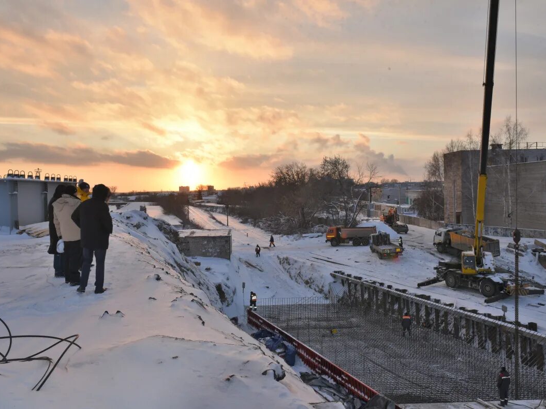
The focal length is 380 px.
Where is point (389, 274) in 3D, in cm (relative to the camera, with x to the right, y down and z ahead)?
(797, 480, 2573)

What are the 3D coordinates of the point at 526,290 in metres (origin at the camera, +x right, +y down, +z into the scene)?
(12.65, 4.33, 18.97)

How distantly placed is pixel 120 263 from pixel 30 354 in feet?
21.3

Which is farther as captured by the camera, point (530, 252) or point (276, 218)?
point (276, 218)

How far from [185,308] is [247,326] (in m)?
11.8

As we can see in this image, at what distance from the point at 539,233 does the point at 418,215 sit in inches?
1351

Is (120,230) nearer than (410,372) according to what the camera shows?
No

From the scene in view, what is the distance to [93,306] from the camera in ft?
20.5

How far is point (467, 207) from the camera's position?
44.7 meters

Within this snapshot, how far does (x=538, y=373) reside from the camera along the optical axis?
43.5 feet

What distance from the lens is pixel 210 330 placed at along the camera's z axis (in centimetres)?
596

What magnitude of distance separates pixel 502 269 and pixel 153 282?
23.9 metres

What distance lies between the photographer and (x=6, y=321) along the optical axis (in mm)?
5463

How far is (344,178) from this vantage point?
5598 centimetres

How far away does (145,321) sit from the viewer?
5.66 meters

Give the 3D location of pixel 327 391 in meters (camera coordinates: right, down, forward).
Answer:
(1.62, 5.55, 11.16)

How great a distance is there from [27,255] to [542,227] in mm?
41792

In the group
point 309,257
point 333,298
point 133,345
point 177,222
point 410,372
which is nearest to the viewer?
point 133,345

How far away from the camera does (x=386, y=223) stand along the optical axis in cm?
4774

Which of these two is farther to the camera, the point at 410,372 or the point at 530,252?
the point at 530,252

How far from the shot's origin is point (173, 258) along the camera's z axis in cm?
1870

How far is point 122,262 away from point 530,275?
23.3 m

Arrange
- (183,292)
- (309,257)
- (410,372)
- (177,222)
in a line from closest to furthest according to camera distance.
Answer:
(183,292), (410,372), (309,257), (177,222)
